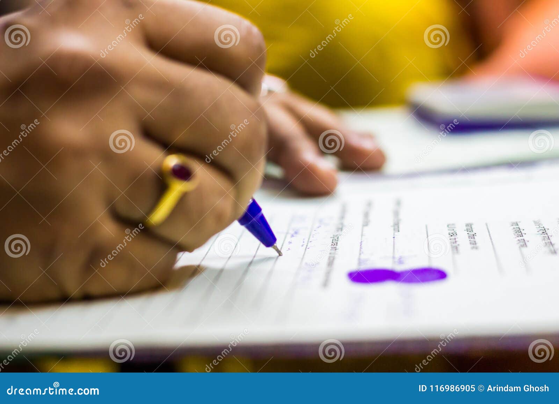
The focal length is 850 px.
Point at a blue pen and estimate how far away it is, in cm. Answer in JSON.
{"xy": [259, 226], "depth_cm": 26.7}
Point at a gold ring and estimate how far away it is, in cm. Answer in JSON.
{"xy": [175, 187], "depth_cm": 24.1}
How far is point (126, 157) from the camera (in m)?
0.24
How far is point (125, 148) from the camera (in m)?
0.24
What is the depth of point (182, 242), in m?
0.25
